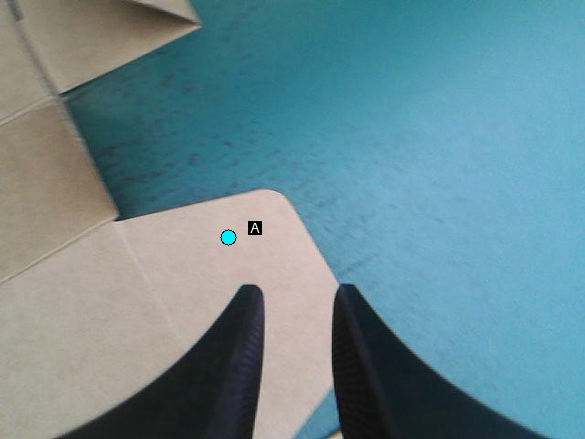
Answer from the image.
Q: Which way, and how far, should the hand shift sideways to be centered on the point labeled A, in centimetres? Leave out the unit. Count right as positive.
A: -4.3
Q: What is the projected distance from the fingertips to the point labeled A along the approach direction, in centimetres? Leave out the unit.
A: 16.7
